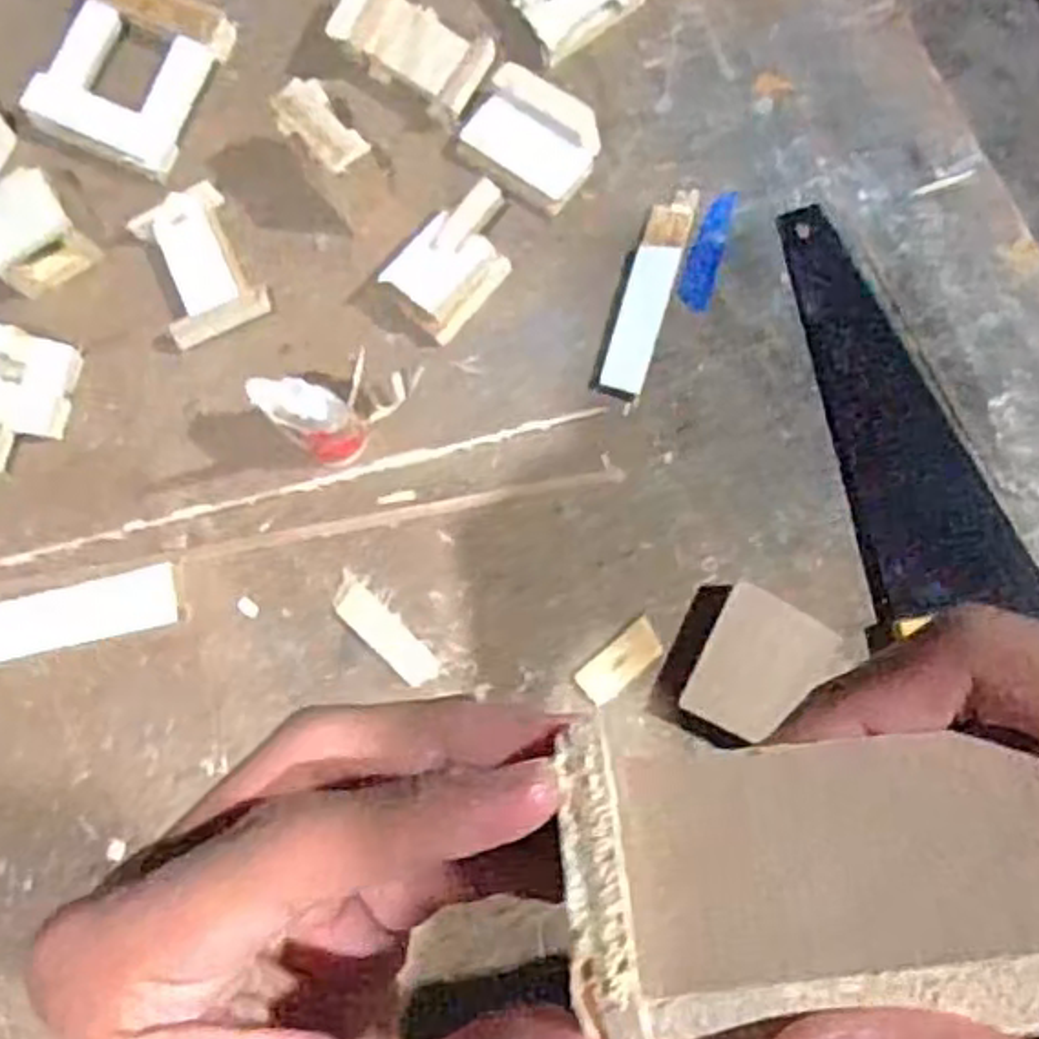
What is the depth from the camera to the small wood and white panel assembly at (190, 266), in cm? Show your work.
Edge pixels: (167, 195), (232, 331)
True size across the view ≈ 10.1 cm
Size in pixels = √((232 − 167)² + (331 − 195)²) = 151 px
Focal length ≈ 1060 px
Depth = focal length × true size ÷ size in pixels = 1060 × 10.1 ÷ 151 = 70.9 cm
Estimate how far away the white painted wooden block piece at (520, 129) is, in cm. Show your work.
Edge pixels: (474, 106), (589, 178)
True size across the view ≈ 8.8 cm
Size in pixels = √((589 − 474)² + (178 − 106)²) = 136 px
Depth = focal length × true size ÷ size in pixels = 1060 × 8.8 ÷ 136 = 68.6 cm
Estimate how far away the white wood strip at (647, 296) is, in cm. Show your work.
Edge pixels: (679, 191), (615, 395)
True size across the view ≈ 13.8 cm
Size in pixels = √((679 − 615)² + (395 − 191)²) = 214 px
Depth = focal length × true size ÷ size in pixels = 1060 × 13.8 ÷ 214 = 68.4 cm
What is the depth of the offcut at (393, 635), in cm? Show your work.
Edge pixels: (338, 585), (433, 682)
True size across the view ≈ 8.8 cm
Size in pixels = √((433 − 338)² + (682 − 585)²) = 136 px
Depth = focal length × true size ÷ size in pixels = 1060 × 8.8 ÷ 136 = 68.6 cm
